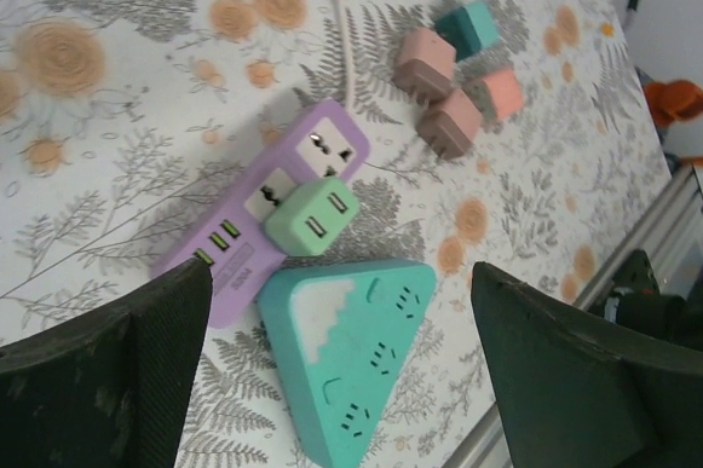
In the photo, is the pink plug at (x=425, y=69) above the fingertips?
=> Yes
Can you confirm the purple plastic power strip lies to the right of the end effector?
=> No
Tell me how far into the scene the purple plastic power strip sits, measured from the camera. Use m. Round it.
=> 0.30 metres
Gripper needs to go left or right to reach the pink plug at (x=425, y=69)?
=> Right
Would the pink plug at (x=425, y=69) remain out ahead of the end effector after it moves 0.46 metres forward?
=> No
